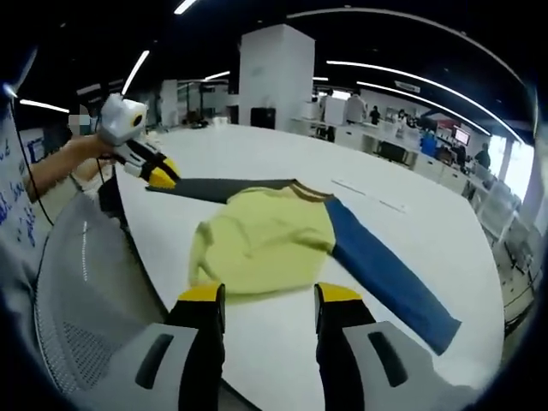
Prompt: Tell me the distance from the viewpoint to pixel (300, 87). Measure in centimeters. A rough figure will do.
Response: 273 cm

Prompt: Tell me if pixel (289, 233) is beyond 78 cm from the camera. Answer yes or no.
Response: No

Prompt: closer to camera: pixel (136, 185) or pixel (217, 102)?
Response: Pixel (136, 185)

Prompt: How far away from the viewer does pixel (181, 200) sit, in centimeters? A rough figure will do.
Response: 44 cm

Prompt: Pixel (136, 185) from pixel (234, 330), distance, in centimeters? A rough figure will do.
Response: 59 cm

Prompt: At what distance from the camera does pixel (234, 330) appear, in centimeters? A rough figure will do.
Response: 19 cm

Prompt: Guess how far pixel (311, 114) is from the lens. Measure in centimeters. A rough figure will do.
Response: 241 cm

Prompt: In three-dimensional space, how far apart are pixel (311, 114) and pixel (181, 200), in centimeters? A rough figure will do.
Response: 254 cm

